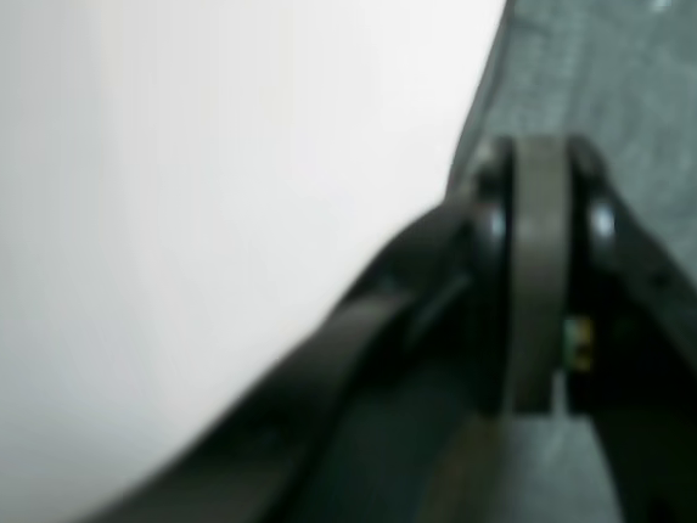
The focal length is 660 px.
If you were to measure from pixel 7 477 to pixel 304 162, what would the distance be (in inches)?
4.39

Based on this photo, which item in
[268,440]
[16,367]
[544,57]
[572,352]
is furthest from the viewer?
[16,367]

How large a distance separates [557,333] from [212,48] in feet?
0.374

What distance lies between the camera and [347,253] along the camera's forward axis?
15.9cm

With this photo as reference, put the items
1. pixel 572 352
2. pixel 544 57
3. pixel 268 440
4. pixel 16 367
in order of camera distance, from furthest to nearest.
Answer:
pixel 16 367, pixel 544 57, pixel 572 352, pixel 268 440

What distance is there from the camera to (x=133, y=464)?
0.183m

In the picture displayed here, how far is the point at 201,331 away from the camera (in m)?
0.174

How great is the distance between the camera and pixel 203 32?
169 mm

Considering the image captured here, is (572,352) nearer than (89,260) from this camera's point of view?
Yes

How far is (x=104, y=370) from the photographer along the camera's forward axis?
0.185 m

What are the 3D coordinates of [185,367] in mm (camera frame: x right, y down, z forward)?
(-37, 25, 177)

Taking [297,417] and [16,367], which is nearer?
[297,417]

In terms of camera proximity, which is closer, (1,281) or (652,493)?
(652,493)

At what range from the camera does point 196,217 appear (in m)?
0.173

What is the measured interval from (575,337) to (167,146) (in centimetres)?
11.6

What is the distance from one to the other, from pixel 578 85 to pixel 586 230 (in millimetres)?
62

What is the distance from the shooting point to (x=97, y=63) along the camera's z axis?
18.0cm

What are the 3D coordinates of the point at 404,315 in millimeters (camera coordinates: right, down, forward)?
(7, 6, 81)

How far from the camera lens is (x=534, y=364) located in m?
0.098

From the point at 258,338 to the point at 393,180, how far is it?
5.0 cm

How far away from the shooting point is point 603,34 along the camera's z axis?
0.137 metres

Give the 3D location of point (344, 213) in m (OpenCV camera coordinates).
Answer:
(0.000, -0.011, 0.158)

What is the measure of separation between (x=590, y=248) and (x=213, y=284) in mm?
105
